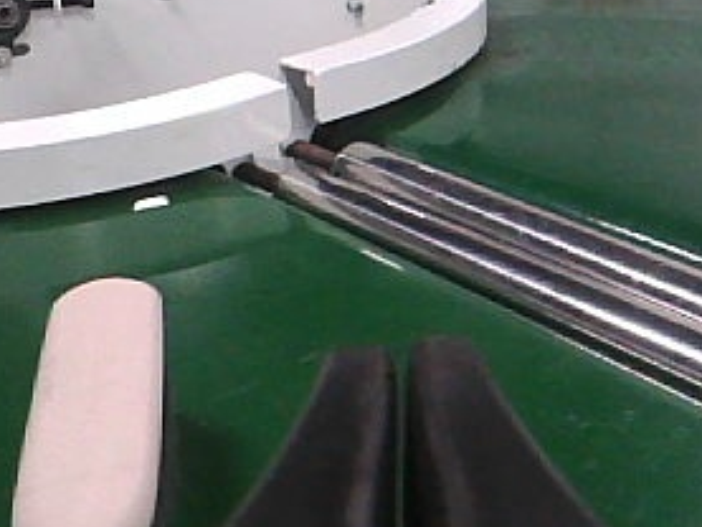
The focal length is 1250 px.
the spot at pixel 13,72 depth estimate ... 113 centimeters
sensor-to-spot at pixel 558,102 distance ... 76 centimeters
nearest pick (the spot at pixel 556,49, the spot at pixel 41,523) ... the spot at pixel 41,523
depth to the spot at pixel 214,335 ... 51 centimeters
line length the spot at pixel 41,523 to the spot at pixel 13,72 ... 87 centimeters
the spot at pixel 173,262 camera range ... 58 centimeters
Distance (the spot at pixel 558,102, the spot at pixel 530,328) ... 28 centimeters
